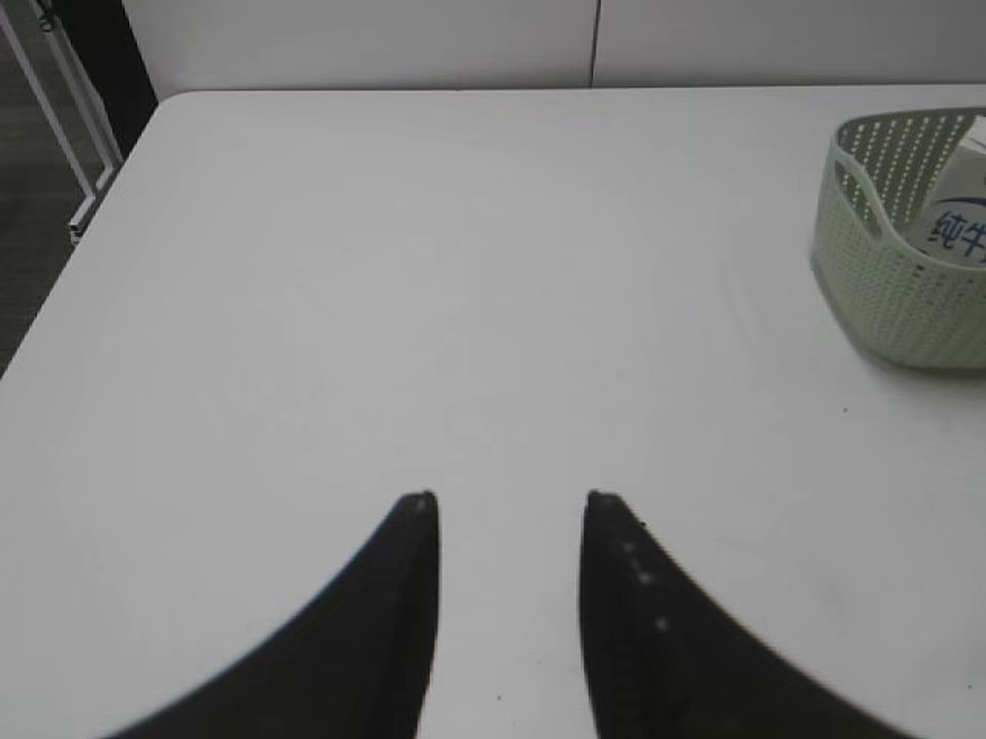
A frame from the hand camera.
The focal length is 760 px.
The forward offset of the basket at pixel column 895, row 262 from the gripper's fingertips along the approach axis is 0.27 m.
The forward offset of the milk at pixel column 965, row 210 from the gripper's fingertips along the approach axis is 0.32 m.
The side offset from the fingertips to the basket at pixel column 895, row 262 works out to 0.19 m right.
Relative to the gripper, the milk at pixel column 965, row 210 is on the right.
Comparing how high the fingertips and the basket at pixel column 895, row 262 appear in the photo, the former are lower.
